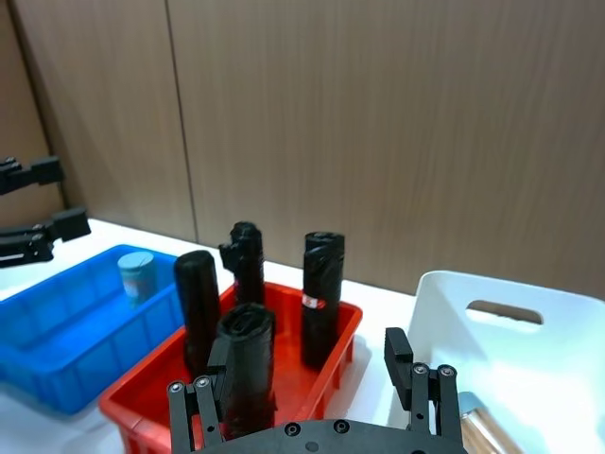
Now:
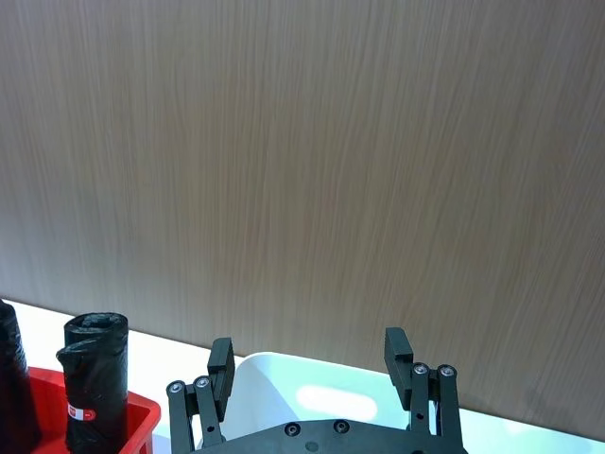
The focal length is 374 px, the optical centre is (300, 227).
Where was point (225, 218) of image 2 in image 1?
[393, 172]
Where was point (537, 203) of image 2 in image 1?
out of view
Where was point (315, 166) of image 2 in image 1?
[478, 122]
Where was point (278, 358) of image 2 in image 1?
[452, 276]
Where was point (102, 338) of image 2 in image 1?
[333, 246]
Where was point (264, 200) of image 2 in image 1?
[429, 154]
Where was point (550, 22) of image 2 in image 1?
out of view
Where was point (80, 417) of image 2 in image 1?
[314, 305]
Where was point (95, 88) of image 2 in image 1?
[291, 74]
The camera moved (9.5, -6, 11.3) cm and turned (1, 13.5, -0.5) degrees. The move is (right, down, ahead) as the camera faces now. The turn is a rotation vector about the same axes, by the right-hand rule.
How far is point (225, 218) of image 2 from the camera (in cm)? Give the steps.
Same point in image 1: (393, 172)
Lens distortion: small
Corrected for the turn = (393, 172) rotated by (-1, -13.5, 0.5) degrees = (303, 181)
Disparity in x = 303 - 225 = 78 px
Pixels from centre = 303 - 300 = 3 px
Depth = (focal length × move right - pixels from centre × move ahead) / disparity = (374 × 9.5 - 3 × 11.3) / 78 = (3553 - 33.9) / 78 = 3519.1 / 78 = 45.1 cm
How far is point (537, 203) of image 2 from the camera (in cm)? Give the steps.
Same point in image 1: out of view, so can't triangulate
Estimated depth ≈ 36.3 cm
